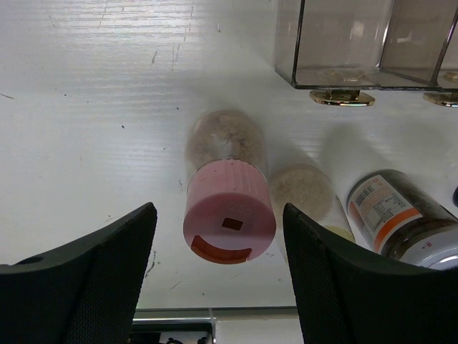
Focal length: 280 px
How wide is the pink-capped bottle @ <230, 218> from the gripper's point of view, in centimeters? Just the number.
4.3

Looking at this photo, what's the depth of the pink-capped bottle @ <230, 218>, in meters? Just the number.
0.135

